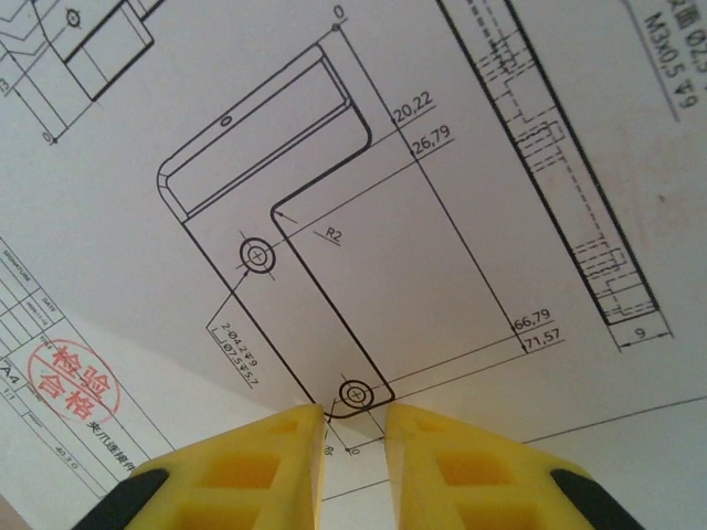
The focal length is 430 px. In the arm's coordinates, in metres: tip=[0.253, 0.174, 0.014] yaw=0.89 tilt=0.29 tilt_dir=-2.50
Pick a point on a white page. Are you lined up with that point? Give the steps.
White page: pixel (433, 204)
Spot straight below the gripper: (360, 421)
Offset right in the picture ~ 0.012 m
Offset up in the picture ~ 0.050 m
Picture right, in the arm's axes = (cos(yaw), sin(yaw)) = (cos(0.89), sin(0.89)) = (0.629, 0.777)
Picture up, in the arm's axes = (-sin(yaw), cos(yaw)) = (-0.777, 0.629)
Move = offset right * picture right + offset up * picture up = 0.012 * (0.629, 0.777) + 0.050 * (-0.777, 0.629) = (-0.031, 0.041) m
Target = tip + move = (0.253, 0.174) + (-0.031, 0.041) = (0.222, 0.215) m
Length of the move = sqrt((-0.031)**2 + 0.041**2) = 0.051 m
Lined up (within 0.02 m)? 0.051 >= 0.02, so no
